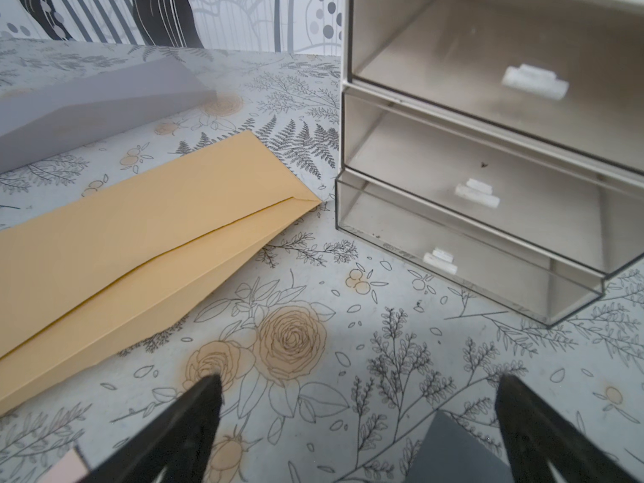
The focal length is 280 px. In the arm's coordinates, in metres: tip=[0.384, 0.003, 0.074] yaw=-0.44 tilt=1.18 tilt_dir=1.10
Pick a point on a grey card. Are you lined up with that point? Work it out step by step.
Grey card: pixel (453, 450)
Going straight down, the gripper lands at: (351, 423)
Gap right in the image: about 0.049 m
Gap up in the image: about -0.009 m
Image right, in the arm's axes = (cos(yaw), sin(yaw)) = (cos(-0.44), sin(-0.44)) = (0.905, -0.426)
Image up, in the arm's axes = (-sin(yaw), cos(yaw)) = (0.426, 0.905)
Move = gap right * image right + gap up * image up = 0.049 * (0.905, -0.426) + (-0.009) * (0.426, 0.905) = (0.041, -0.029) m
Goal = tip + move = (0.384, 0.003) + (0.041, -0.029) = (0.425, -0.026) m
Distance to move = sqrt(0.041^2 + (-0.029)^2) = 0.050 m
Lined up (within 0.02 m)? 0.050 >= 0.02, so no
